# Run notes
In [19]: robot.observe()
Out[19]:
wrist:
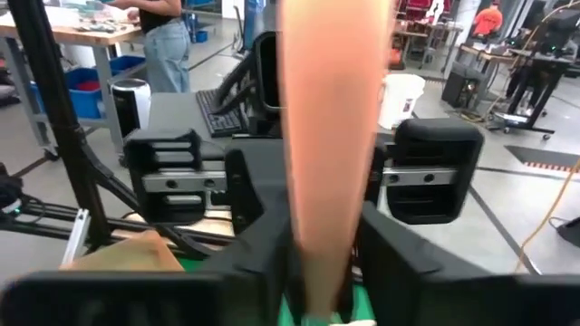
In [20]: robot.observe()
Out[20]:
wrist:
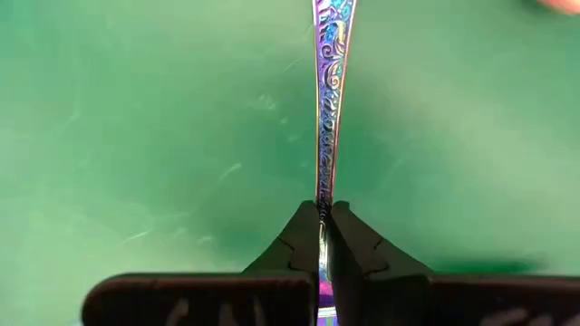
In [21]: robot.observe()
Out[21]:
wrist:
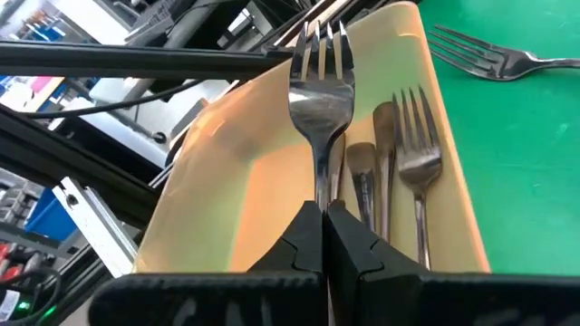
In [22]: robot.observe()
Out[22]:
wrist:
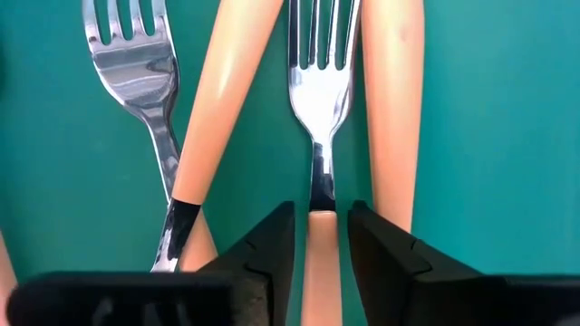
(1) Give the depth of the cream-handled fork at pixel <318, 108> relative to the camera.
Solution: 0.10 metres
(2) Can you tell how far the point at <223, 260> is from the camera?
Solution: 0.06 metres
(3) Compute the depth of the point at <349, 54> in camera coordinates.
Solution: 0.10 metres
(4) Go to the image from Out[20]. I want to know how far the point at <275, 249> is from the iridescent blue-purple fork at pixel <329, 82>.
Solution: 0.06 metres
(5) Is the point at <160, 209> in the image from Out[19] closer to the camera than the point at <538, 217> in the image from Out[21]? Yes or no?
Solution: No
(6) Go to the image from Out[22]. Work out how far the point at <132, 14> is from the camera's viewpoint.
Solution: 0.10 metres
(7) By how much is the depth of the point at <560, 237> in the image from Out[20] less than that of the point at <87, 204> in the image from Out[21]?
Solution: 0.12 metres
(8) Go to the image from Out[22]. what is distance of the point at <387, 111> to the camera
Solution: 0.09 metres
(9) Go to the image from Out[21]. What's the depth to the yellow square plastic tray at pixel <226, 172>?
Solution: 0.27 metres
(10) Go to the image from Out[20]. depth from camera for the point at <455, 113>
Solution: 0.12 metres
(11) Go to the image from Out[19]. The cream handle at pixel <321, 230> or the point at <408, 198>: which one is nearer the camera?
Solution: The cream handle at pixel <321, 230>
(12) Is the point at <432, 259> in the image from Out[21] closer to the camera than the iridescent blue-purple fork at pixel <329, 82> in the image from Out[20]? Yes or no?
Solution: No
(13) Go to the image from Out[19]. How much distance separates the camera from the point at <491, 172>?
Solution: 3.10 metres
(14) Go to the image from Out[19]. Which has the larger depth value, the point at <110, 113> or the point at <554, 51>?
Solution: The point at <554, 51>
